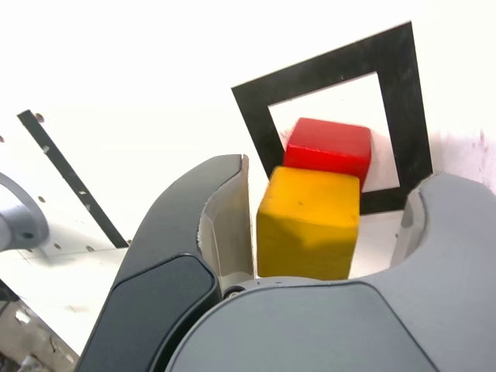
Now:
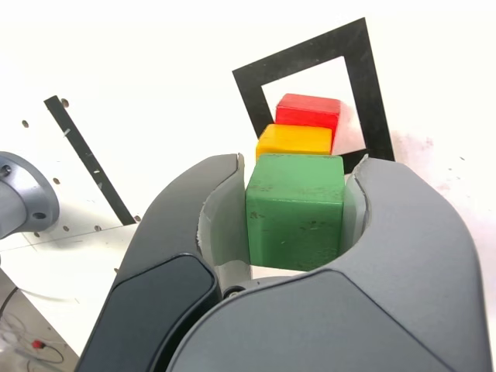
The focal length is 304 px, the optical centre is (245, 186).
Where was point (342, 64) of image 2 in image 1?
[375, 83]
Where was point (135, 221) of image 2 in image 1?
[127, 244]
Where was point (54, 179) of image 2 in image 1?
[39, 197]
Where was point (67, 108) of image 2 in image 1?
[42, 123]
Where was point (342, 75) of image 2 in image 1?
[374, 99]
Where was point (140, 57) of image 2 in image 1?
[119, 68]
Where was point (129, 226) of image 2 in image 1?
[121, 249]
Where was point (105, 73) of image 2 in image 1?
[80, 86]
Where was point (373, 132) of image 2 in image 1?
[412, 169]
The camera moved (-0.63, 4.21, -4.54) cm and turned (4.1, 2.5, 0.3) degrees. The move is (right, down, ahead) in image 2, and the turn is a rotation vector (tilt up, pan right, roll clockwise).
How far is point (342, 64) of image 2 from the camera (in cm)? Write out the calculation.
In image 1: (375, 83)
Lens distortion: small
Without the rotation = (375, 83) rotated by (-4.1, -2.5, -0.3) degrees = (357, 108)
Shift in y = 108 − 64 = 44 px
Pixels from centre = 108 − 186 = -78 px
Depth = (focal length × move down − pixels from centre × move ahead) / shift = (304 × 4.21 − (-78) × (-4.54)) / 44 = (1279.84 − 354.12) / 44 = 925.72 / 44 = 21.0 cm
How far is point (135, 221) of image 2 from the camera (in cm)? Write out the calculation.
In image 1: (127, 244)
Lens distortion: small
Without the rotation = (127, 244) rotated by (-4.1, -2.5, -0.3) degrees = (110, 269)
Shift in y = 269 − 221 = 48 px
Pixels from centre = 269 − 186 = 83 px
Depth = (focal length × move down − pixels from centre × move ahead) / shift = (304 × 4.21 − 83 × (-4.54)) / 48 = (1279.84 − (-376.82)) / 48 = 1656.66 / 48 = 34.5 cm
